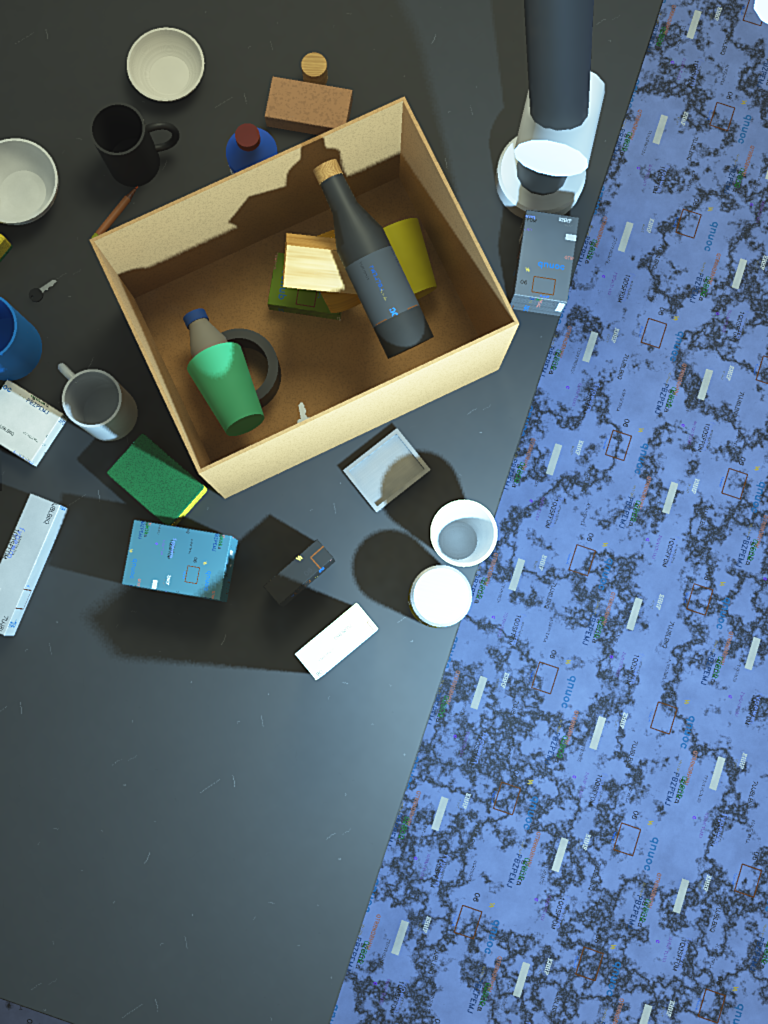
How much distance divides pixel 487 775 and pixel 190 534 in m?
1.005

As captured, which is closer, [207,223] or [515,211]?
[207,223]

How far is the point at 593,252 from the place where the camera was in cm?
229.3

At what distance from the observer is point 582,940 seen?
2139 millimetres

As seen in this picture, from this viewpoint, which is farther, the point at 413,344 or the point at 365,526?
the point at 365,526

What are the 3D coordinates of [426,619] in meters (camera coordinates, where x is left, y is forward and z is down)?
(-0.051, 1.357, 0.129)

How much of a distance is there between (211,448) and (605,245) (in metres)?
1.149

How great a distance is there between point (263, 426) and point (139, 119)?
0.424 metres

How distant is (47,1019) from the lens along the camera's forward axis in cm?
211.6

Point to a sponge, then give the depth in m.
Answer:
[157,481], 1.452 m

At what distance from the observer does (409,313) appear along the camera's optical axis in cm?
129.5

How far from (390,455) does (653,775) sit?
1.035m

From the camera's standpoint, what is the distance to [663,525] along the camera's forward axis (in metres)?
2.231

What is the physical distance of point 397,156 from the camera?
4.794ft

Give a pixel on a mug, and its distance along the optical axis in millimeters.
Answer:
(121, 136), 1519 millimeters

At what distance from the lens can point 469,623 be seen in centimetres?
220.6

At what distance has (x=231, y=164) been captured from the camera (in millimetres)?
1419

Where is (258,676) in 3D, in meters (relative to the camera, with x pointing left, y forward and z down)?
(0.162, 1.456, 0.212)

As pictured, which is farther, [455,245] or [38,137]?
[38,137]
